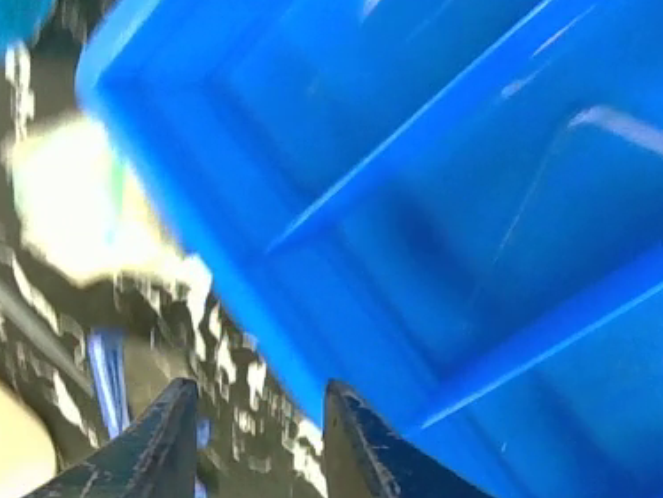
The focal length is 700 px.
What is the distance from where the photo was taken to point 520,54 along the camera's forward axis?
243 millimetres

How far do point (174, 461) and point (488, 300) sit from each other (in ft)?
0.645

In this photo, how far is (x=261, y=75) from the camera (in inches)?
11.98

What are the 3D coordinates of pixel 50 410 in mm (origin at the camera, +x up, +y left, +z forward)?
(-98, 171, 404)

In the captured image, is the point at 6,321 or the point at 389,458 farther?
the point at 6,321

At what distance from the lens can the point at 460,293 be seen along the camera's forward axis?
0.286 meters

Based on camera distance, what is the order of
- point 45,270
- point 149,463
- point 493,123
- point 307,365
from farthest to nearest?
point 45,270, point 493,123, point 307,365, point 149,463

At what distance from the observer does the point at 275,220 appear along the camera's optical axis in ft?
0.900

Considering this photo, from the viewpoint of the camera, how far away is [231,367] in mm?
344

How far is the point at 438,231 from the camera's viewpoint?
28.5cm

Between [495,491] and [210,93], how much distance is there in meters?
0.202

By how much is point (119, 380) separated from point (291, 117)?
0.490 feet

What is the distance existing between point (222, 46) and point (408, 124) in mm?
100

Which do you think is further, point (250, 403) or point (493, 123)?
point (250, 403)

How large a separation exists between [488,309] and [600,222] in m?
0.053

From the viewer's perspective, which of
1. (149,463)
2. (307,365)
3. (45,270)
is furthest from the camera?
(45,270)

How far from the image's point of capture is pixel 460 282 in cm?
28.5

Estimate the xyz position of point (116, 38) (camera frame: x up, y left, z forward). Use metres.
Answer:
(0.071, 0.073, 0.234)

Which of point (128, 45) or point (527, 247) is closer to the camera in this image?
point (128, 45)

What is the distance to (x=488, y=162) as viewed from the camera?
0.273m

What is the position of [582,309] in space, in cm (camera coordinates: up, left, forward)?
(-2.1, -8.6, 24.6)

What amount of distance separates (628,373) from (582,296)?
3.5 cm

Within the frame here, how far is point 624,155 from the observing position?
25.5 centimetres
